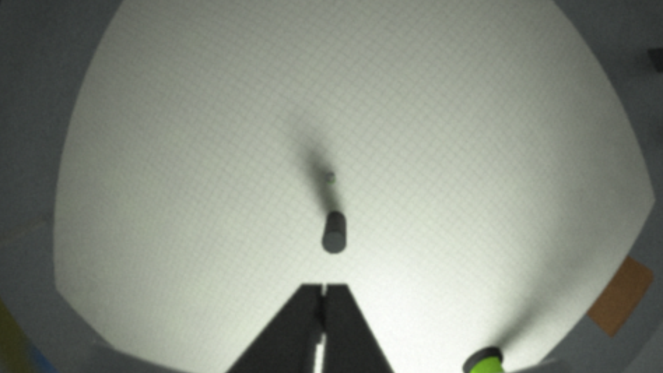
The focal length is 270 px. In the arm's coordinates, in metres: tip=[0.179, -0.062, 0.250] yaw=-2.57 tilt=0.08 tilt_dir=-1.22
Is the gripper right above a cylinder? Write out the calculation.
Cylinder: at (334, 233)
Where the gripper would land: (337, 188)
Gap right in the picture: about -0.002 m
Gap up in the picture: about -0.031 m
Picture right, in the arm's axes = (cos(yaw), sin(yaw)) = (cos(-2.57), sin(-2.57)) = (-0.841, -0.541)
Picture up, in the arm's axes = (-sin(yaw), cos(yaw)) = (0.541, -0.841)
Move = gap right * picture right + gap up * picture up = -0.002 * (-0.841, -0.541) + (-0.031) * (0.541, -0.841) = (-0.015, 0.027) m
Goal = tip + move = (0.179, -0.062) + (-0.015, 0.027) = (0.164, -0.035) m
Length of the move = sqrt((-0.015)^2 + 0.027^2) = 0.031 m
Lined up (within 0.02 m)? 0.031 >= 0.02, so no
